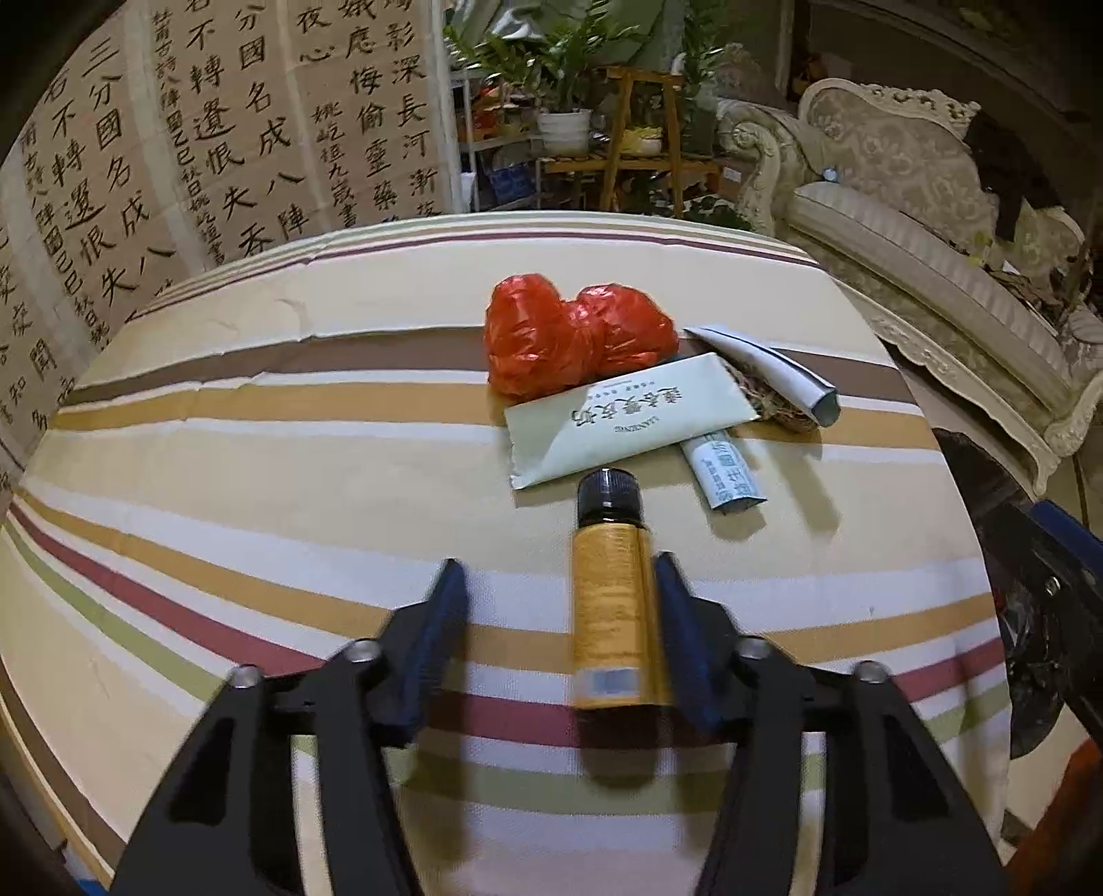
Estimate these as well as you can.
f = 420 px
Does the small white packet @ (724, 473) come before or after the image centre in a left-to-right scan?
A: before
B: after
B: after
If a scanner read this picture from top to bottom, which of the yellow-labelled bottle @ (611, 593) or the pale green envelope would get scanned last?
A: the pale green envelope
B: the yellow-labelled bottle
B: the yellow-labelled bottle
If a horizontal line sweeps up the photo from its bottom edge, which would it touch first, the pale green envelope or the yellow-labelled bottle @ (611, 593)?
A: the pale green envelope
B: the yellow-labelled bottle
B: the yellow-labelled bottle
